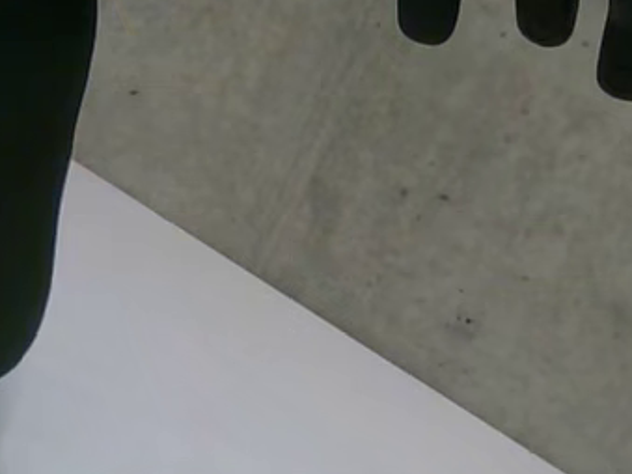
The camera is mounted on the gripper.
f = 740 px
| point-to-point distance the point at (168,27)–the point at (360,252) (cm) | 30.2 |
| point-to-point distance the point at (586,84)–the point at (110,471) (cm) | 47.7 |
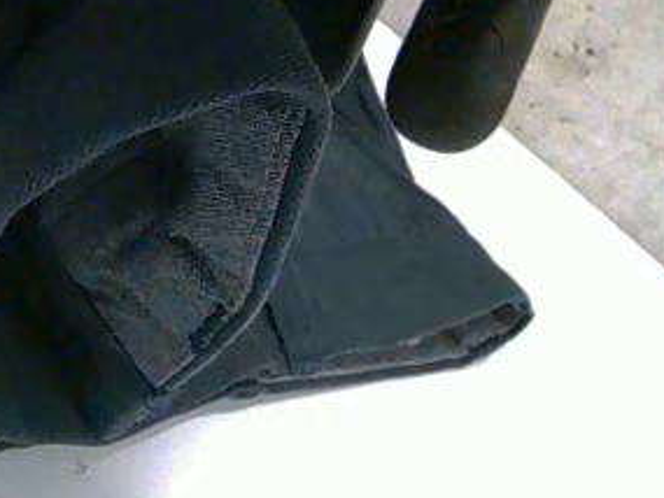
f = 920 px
| point-to-point distance the point at (378,482)–the point at (590,461) (cm) | 12.0 |
| point-to-point distance the point at (632,326)–the point at (609,136) (cm) | 17.7 |
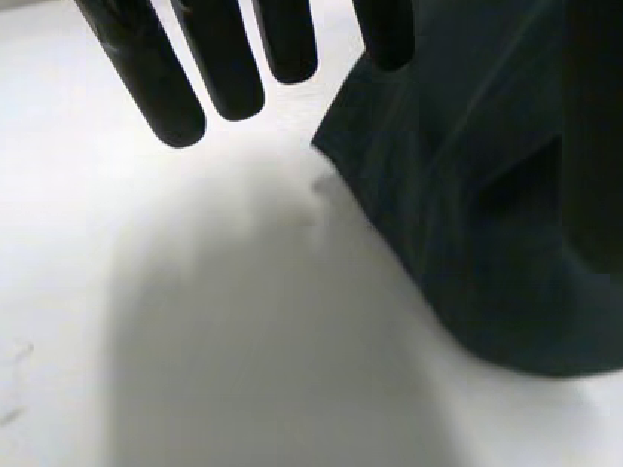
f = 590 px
| point-to-point distance the point at (387,384)–the point at (216,374) (cm) | 4.7 |
| point-to-point distance the point at (225,374)–the point at (49,314) (cm) | 7.0 |
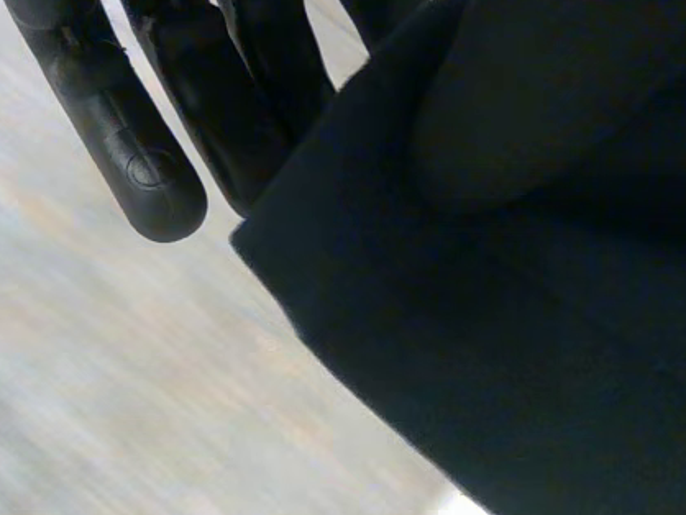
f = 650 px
| point-to-point distance the point at (194,351)–the point at (347,489) (cm) | 18.5 |
| point-to-point distance the point at (46,176)–the point at (73,223) (cm) | 4.7 |
